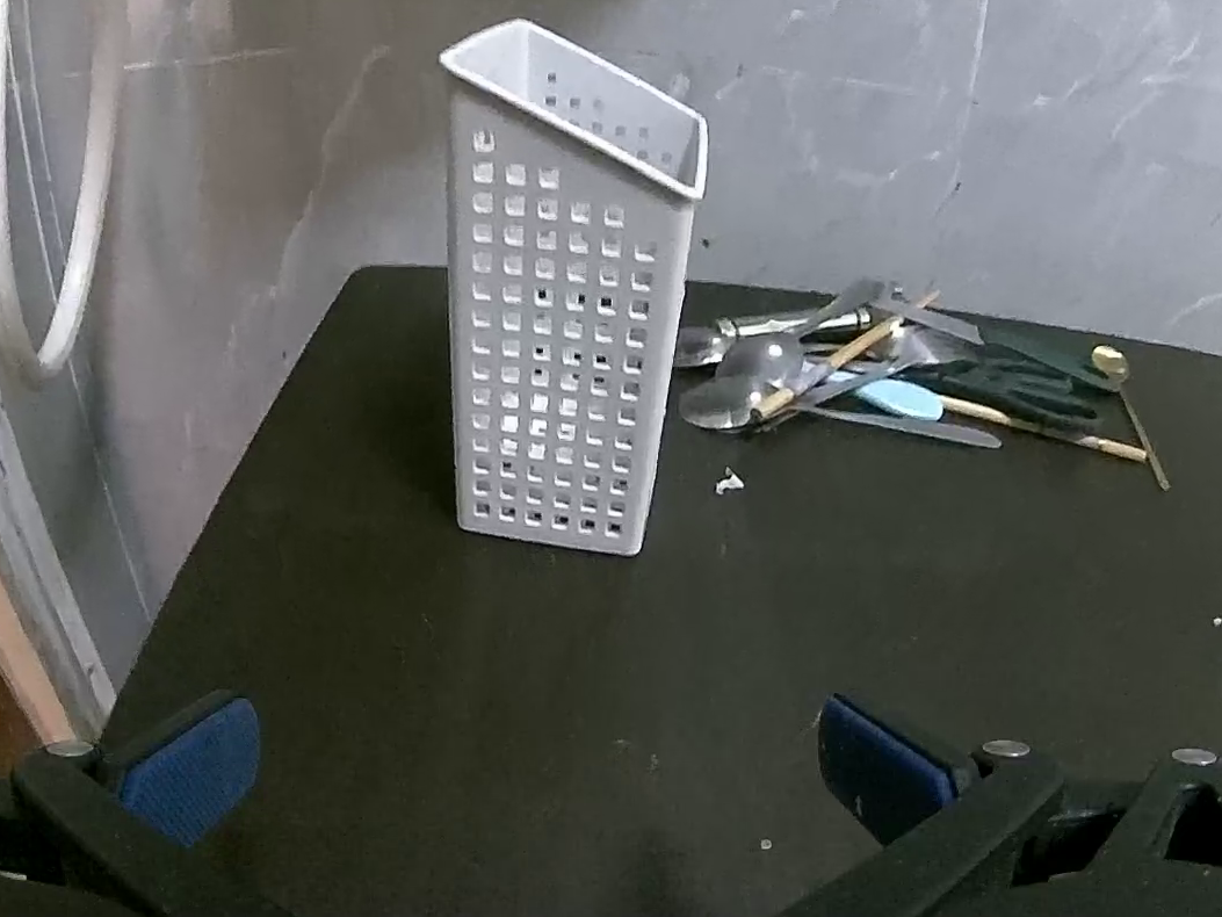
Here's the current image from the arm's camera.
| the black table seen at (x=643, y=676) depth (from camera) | 26.9 cm |
